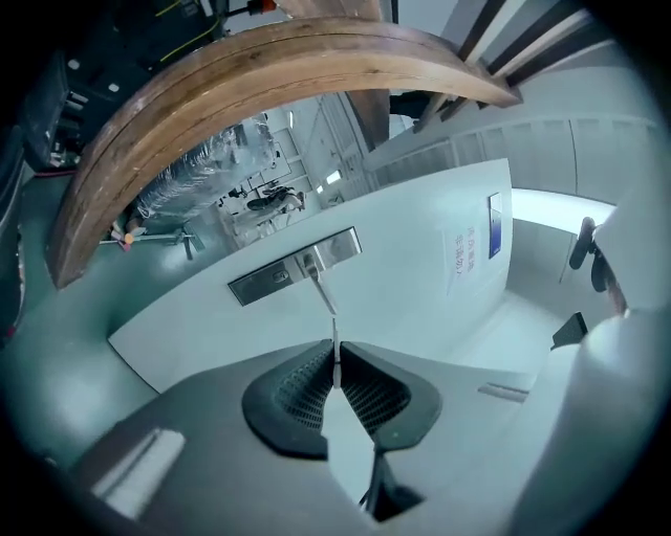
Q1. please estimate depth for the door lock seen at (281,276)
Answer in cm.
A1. 35.2 centimeters.

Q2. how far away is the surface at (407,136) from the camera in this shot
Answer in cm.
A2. 119.8 centimeters.

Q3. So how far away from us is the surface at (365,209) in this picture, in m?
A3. 0.356 meters.

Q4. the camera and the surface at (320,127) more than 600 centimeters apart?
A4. No.

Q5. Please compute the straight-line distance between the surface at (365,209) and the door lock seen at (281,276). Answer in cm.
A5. 25.0 centimeters.

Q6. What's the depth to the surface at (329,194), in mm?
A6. 3662 millimeters.

